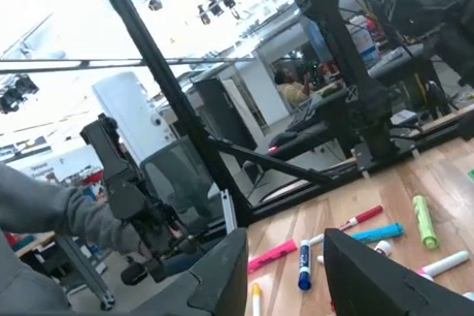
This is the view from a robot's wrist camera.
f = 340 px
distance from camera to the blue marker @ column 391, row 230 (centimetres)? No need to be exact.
Depth: 46 cm.
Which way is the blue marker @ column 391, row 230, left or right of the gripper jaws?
Pretty sure it's right.
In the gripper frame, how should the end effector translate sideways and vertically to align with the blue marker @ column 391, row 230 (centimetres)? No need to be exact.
It's 18 cm right and 17 cm down in the gripper's frame.
